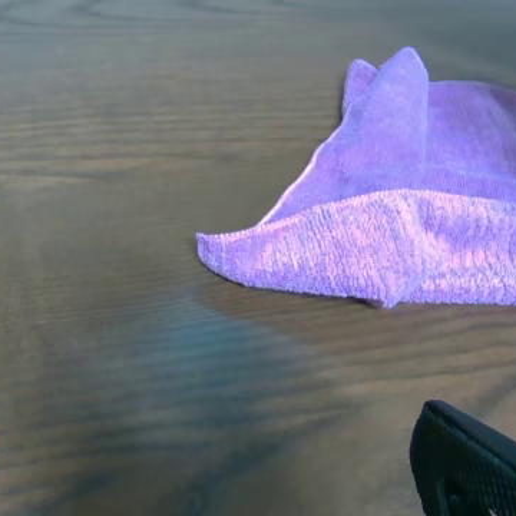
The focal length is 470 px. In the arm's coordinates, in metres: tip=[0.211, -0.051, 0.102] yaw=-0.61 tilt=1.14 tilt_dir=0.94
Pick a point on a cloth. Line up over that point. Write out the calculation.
Cloth: pixel (452, 205)
Spot straight below the gripper: below the image
Error right in the image ≈ 0.140 m
Error up in the image ≈ 0.147 m
Image right, in the arm's axes = (cos(yaw), sin(yaw)) = (cos(-0.61), sin(-0.61)) = (0.820, -0.573)
Image up, in the arm's axes = (-sin(yaw), cos(yaw)) = (0.573, 0.820)
Move = error right · image right + error up · image up = 0.140 · (0.820, -0.573) + 0.147 · (0.573, 0.820) = (0.199, 0.040) m
New position = tip + move = (0.211, -0.051) + (0.199, 0.040) = (0.410, -0.011) m
Length of the move = √(0.199² + 0.040²) = 0.203 m
Already lined up (within 0.02 m)? 0.203 ≥ 0.02, so no
